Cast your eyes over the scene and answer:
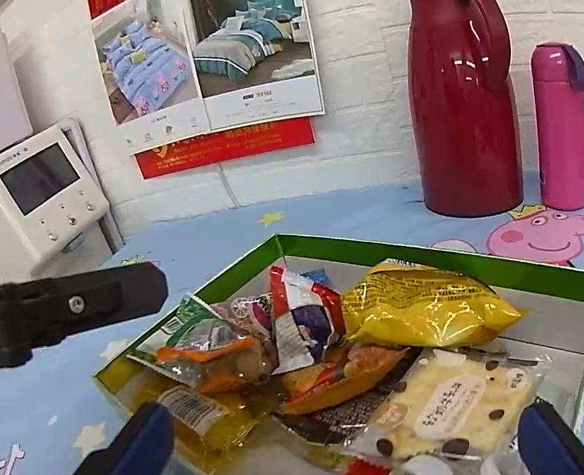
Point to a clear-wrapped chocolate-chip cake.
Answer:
[456,404]

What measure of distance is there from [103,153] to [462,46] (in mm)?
679

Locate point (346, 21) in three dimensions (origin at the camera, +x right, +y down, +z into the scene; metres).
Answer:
(0.068, -0.309, 0.528)

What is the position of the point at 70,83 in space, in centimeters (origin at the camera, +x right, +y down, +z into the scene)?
(-45.7, -32.4, 71.9)

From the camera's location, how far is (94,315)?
11.8 centimetres

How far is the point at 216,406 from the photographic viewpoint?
23.1 centimetres

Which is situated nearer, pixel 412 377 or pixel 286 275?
pixel 412 377

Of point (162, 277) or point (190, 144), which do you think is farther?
point (190, 144)

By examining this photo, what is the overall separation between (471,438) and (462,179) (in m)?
0.376

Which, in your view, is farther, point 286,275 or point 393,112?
point 393,112

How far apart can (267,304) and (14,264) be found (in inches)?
24.66

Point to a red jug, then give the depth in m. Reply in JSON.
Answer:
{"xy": [463, 95], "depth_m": 0.414}

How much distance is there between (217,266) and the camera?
531 millimetres

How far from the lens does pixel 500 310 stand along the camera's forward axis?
183 mm

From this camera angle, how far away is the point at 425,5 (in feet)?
1.321

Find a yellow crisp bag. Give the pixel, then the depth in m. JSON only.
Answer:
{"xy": [429, 310], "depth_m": 0.198}

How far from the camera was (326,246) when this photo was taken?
342 mm

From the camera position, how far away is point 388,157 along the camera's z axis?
1.974 feet

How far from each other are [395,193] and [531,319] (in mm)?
361

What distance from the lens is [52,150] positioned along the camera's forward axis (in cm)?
71.8
